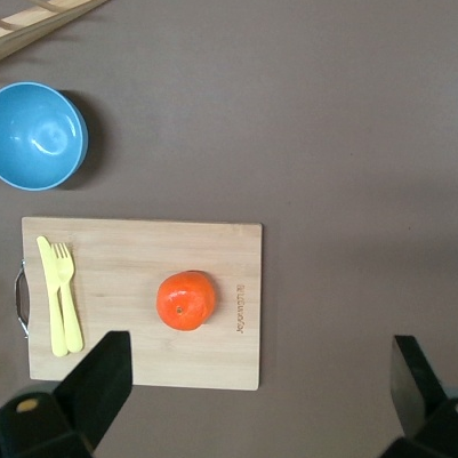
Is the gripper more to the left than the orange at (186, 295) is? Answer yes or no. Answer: no
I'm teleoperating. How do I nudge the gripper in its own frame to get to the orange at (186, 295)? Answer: left: 12.0 cm, down: 10.0 cm and forward: 38.1 cm
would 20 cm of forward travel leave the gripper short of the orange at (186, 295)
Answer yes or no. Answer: yes
